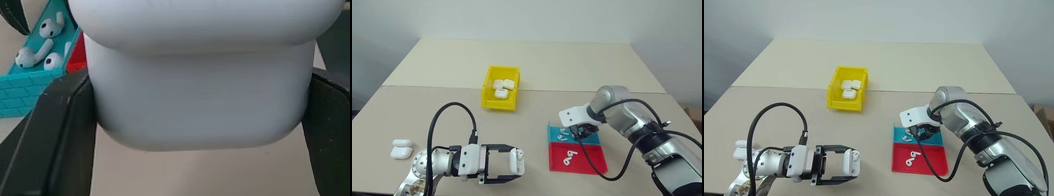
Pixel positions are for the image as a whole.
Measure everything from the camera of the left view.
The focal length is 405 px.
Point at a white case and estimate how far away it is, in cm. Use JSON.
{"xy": [207, 31], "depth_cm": 7.1}
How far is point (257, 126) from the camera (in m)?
0.089
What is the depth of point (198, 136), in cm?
9.1
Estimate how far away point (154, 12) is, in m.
0.069
